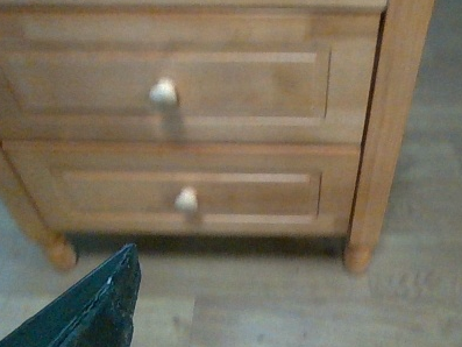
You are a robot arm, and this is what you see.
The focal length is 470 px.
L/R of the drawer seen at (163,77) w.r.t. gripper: left
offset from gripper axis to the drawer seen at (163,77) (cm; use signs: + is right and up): [-11.6, -8.1]
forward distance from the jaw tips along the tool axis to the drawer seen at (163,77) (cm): 31.9
